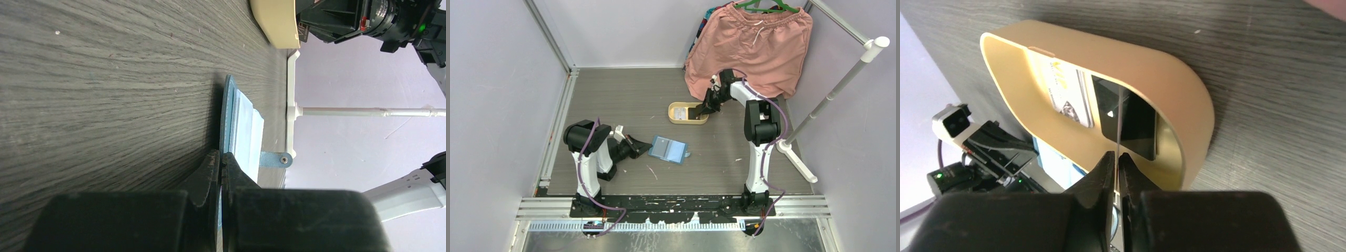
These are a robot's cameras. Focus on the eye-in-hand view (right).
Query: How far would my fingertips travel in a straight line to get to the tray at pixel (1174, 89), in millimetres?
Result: 66 mm.
